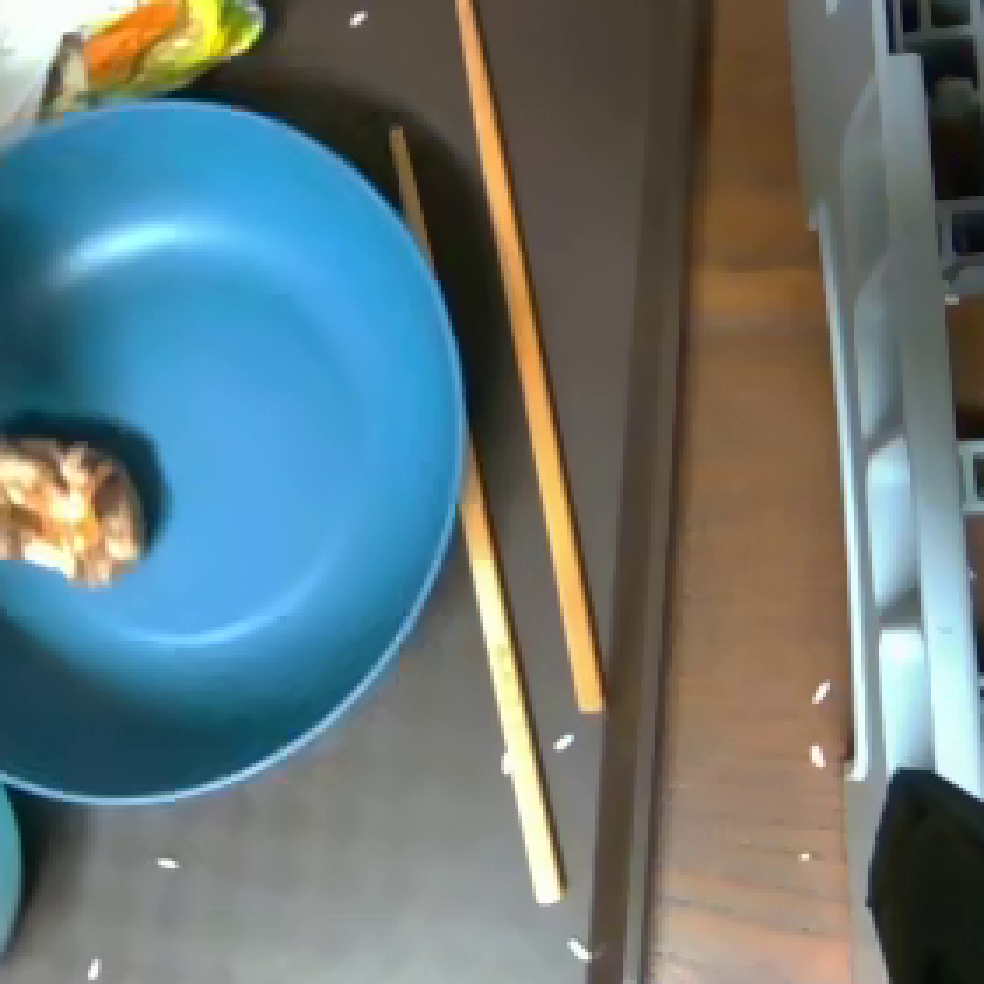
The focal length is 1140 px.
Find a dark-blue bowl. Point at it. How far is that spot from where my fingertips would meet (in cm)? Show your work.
Where the fingertips would meet: at (386, 873), depth ≈ 9.5 cm
Dark-blue bowl: at (155, 292), depth ≈ 37.9 cm
Ahead = object depth - fingertip depth = 37.9 - 9.5 = 28.4 cm
Right of the fingertips ≈ -7.7 cm
Down from the fingertips ≈ -8.9 cm
Total distance = √(ahead² + right² + down²) = √(28.4² + (-7.7)² + (-8.9)²) = 30.7 cm
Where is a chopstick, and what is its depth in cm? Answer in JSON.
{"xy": [534, 817], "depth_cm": 32.2}
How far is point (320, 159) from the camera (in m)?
0.338
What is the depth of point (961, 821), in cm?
8.9
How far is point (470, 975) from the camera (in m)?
0.321
